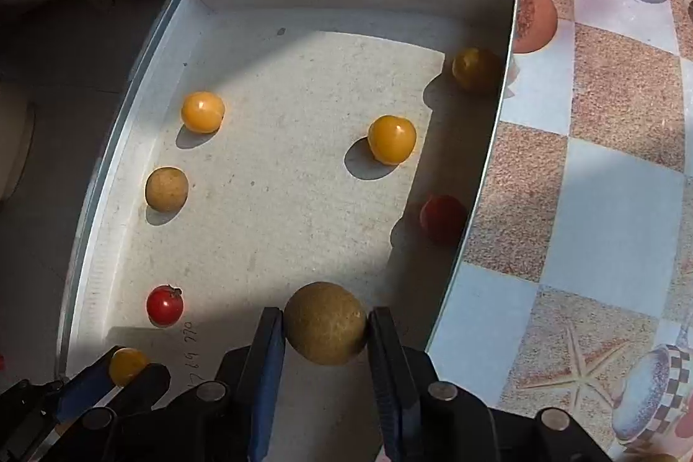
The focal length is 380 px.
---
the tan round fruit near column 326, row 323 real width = 25 millimeters.
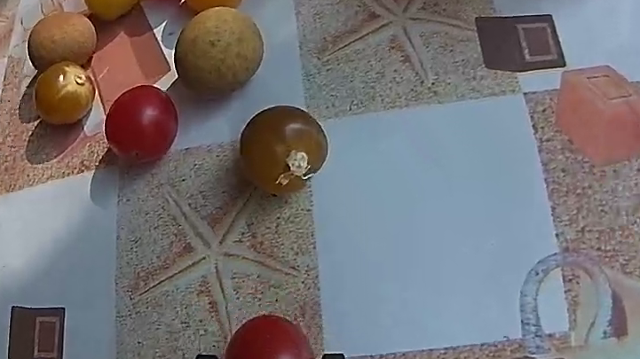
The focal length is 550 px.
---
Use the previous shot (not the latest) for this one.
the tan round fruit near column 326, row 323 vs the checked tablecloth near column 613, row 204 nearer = The tan round fruit.
